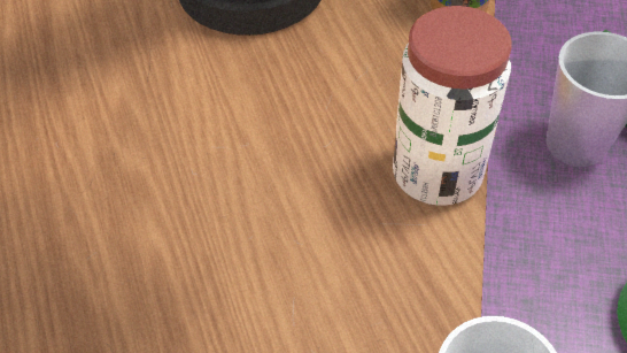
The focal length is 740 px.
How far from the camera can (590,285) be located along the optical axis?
514mm

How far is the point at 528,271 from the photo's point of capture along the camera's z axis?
522mm

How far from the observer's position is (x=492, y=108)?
1.589 feet

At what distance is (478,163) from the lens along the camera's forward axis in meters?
0.528

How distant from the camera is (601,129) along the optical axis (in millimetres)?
537

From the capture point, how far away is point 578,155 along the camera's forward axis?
568 mm

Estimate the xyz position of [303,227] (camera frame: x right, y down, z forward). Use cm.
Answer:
(-0.7, 3.8, 55.4)

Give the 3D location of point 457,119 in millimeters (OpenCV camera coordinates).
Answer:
(94, -37, 481)

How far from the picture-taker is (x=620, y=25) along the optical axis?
68.1 centimetres

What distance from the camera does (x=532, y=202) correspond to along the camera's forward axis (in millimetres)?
560

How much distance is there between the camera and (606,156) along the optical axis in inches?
23.05
